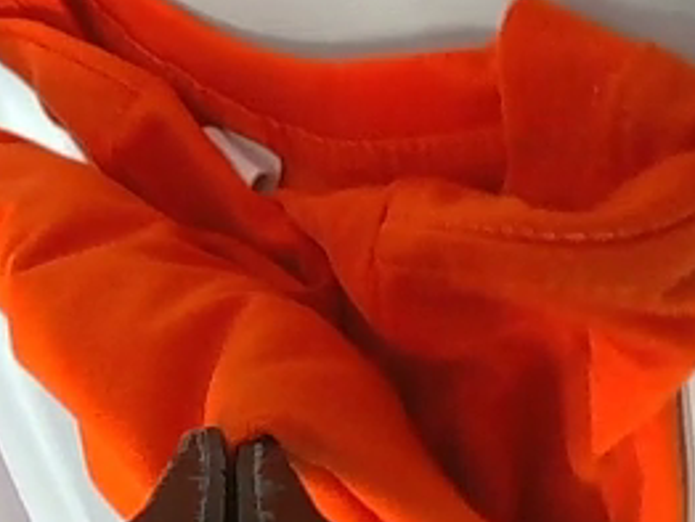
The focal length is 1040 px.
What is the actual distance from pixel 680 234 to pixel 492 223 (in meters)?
0.033

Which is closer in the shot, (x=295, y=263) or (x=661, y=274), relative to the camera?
(x=661, y=274)

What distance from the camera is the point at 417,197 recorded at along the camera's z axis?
8.03 inches

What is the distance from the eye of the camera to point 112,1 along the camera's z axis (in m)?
0.280

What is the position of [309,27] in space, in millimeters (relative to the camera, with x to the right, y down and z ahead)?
(-9, -51, 228)

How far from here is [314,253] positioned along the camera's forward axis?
0.816ft

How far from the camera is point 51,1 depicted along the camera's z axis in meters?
0.292

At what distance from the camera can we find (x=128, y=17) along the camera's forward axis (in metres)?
0.276

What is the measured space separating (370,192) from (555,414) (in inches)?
2.31

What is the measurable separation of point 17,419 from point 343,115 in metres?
0.579

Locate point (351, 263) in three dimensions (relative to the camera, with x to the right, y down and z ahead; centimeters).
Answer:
(0.0, 0.1, 22.5)

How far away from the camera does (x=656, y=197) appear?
0.533ft

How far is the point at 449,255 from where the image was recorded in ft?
0.648

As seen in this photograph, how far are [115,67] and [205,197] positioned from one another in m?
0.047

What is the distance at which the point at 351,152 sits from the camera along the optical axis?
0.742 ft

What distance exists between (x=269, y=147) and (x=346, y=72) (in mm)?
38

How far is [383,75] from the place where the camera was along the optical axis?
208 mm

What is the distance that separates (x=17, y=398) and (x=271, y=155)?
511 millimetres

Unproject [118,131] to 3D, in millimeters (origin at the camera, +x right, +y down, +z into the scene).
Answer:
(-62, -35, 276)

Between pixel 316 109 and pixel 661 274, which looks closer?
pixel 661 274
